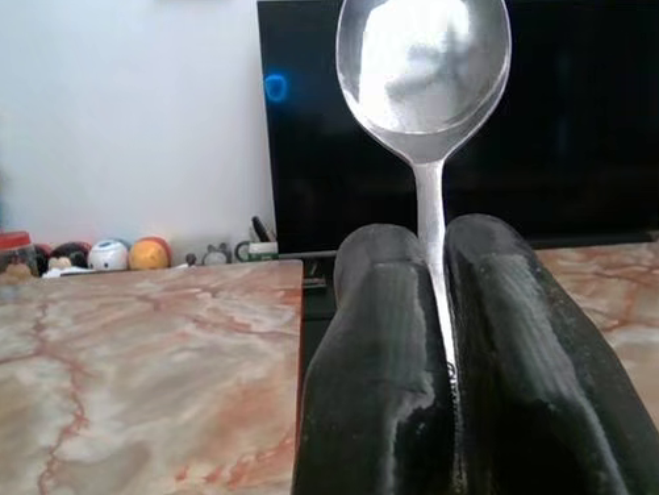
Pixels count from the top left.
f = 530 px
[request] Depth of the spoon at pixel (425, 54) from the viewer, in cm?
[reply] 11.5 cm
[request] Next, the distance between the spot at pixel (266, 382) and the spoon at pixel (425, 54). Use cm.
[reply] 43.7 cm
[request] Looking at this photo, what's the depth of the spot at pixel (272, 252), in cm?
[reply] 140.6 cm
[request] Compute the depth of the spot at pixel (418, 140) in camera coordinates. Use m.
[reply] 0.116 m
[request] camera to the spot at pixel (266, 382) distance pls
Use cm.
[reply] 50.9 cm
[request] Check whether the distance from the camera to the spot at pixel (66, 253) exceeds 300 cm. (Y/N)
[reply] N
